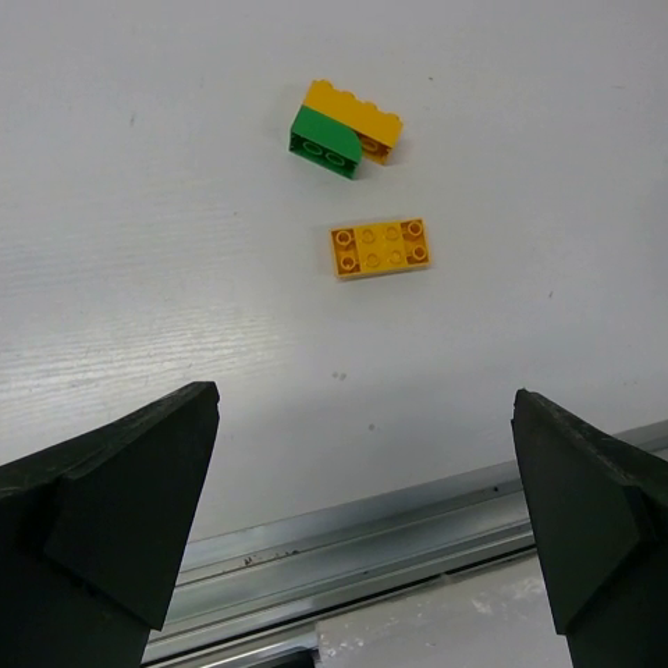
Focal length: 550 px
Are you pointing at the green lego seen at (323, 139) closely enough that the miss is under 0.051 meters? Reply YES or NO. NO
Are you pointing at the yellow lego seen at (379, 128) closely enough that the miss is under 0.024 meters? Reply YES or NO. NO
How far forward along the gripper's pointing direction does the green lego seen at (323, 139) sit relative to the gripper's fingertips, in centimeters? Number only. 23
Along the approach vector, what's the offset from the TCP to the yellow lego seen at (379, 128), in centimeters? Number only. 24
